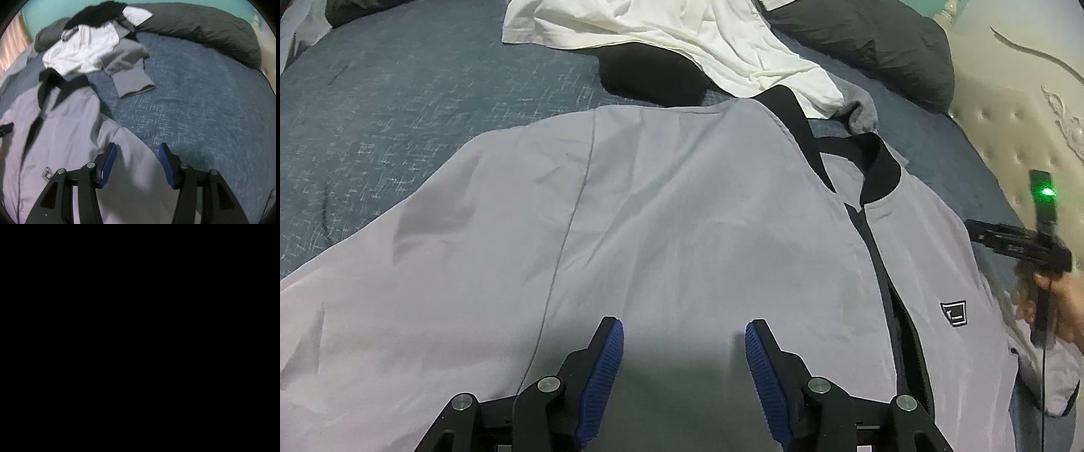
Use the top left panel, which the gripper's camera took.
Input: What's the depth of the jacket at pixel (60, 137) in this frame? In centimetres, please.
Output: ~13.1cm
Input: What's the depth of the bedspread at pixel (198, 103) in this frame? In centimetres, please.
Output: ~18.5cm
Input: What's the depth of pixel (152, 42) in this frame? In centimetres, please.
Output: ~33.9cm
